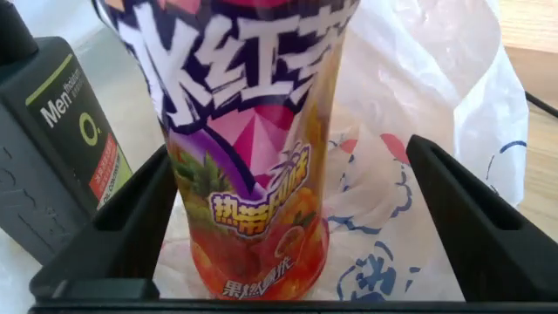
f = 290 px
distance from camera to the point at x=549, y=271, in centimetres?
6.3 cm or so.
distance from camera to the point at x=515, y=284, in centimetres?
6.5 cm or so.
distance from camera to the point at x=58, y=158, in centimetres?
10.7 cm or so.
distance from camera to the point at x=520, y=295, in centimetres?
6.4 cm or so.
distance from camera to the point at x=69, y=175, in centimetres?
11.2 cm or so.
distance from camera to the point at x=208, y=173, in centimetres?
7.1 cm or so.
